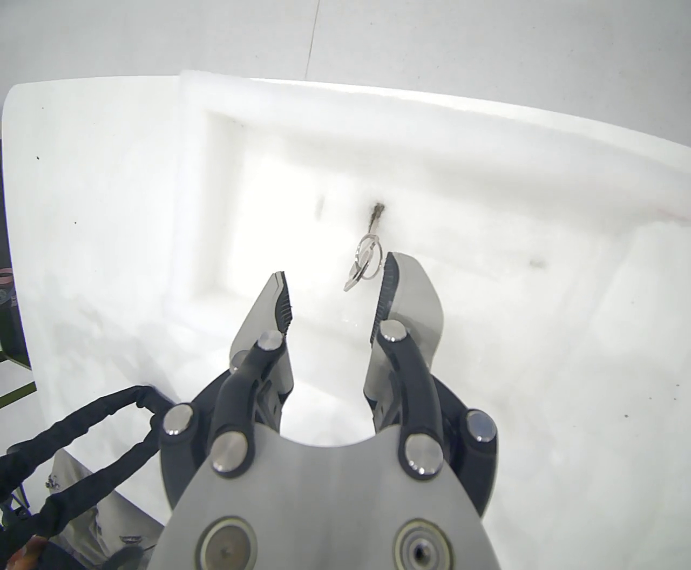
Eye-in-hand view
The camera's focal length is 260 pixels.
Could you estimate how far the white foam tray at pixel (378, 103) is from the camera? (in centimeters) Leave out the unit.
11.2

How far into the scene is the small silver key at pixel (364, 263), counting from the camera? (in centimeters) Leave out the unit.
16.2

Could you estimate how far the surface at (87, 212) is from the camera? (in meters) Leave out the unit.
0.254

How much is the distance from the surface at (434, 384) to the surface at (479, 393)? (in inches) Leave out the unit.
5.0

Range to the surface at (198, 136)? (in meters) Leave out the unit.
0.150

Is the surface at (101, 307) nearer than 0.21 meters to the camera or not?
No.

